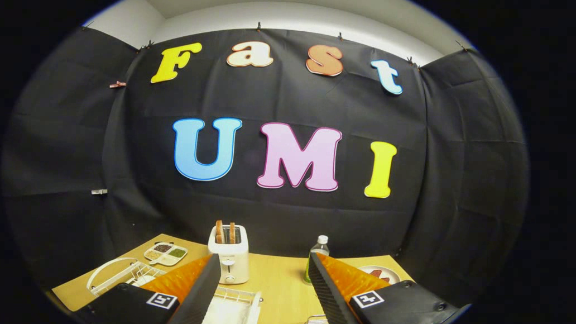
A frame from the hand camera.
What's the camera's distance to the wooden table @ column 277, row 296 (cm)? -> I'd say 40.2 cm.
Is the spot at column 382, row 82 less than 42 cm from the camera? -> No
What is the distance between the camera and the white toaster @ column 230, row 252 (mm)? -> Somewhere near 421 mm.
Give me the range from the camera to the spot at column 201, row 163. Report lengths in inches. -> Estimated at 27.8 in.
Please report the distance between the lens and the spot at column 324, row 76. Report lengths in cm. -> It's 80.9 cm away.
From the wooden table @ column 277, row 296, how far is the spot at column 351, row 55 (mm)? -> Straight line: 1331 mm.
